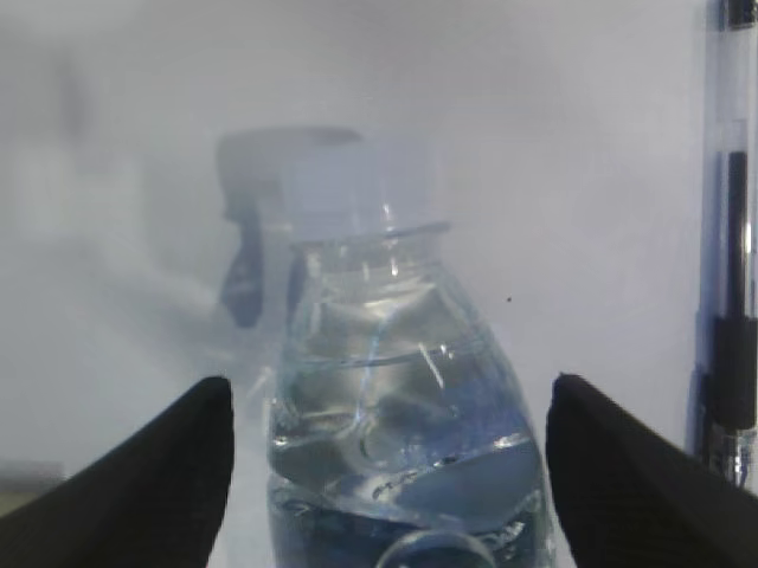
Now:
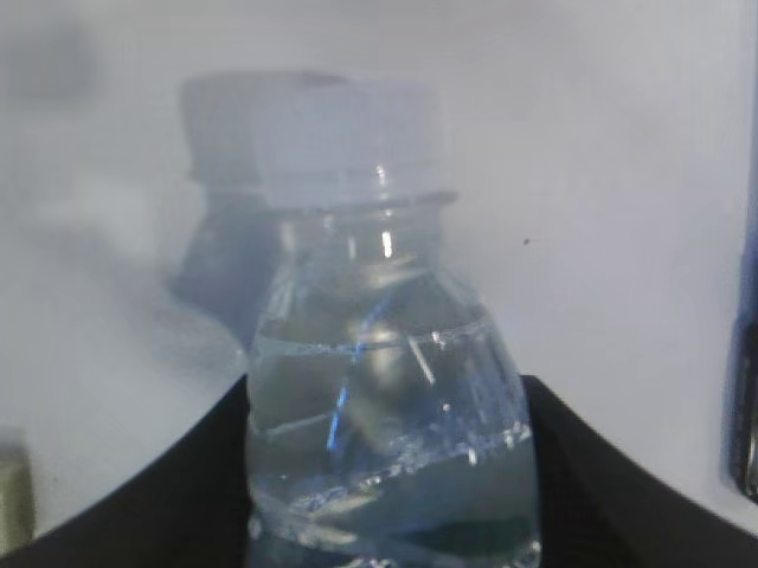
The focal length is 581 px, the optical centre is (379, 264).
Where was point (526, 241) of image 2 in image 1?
[507, 299]
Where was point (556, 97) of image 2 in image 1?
[530, 181]
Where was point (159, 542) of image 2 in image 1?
on the gripper
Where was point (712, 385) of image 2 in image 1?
[676, 428]
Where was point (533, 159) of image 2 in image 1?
[513, 231]
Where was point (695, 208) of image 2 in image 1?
[652, 274]
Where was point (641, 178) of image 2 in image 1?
[604, 247]
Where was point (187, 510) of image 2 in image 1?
on the gripper
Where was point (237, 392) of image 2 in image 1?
on the gripper
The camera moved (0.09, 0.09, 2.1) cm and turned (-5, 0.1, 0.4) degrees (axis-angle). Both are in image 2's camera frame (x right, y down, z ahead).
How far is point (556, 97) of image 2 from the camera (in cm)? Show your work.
In image 1: (530, 181)
Lens distortion: small
Corrected for the turn = (530, 181) rotated by (5, -0.1, -0.4) degrees = (531, 127)
Parallax in y = 127 - 97 = 30 px
Pixels from centre = 127 - 264 = -137 px
Depth = (focal length · move down - pixels from centre · move ahead) / parallax = (581 · 0.09 - (-137) · 2.1) / 30 = (52.29 - (-287.7)) / 30 = 339.99 / 30 = 11.3 cm
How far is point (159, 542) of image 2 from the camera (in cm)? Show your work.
In image 1: it moves with the camera, so can't triangulate
Depth by eye ≈ 6.6 cm
